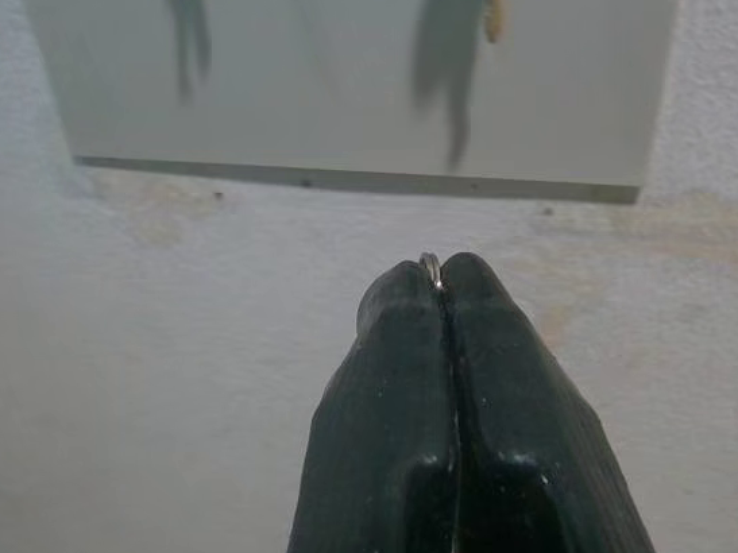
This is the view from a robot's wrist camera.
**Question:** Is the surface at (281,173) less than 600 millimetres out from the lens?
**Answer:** Yes

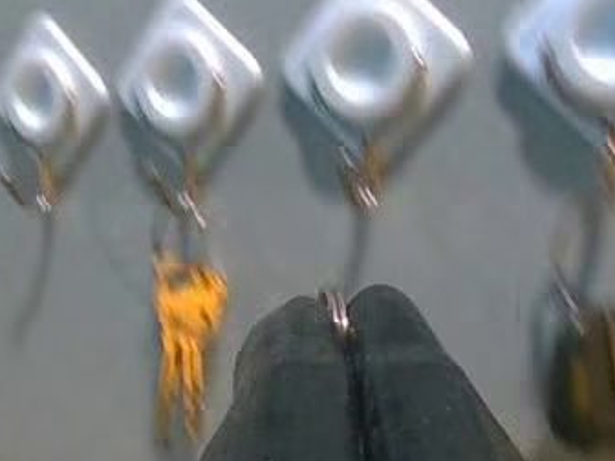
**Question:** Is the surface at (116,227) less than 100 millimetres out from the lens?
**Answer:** No

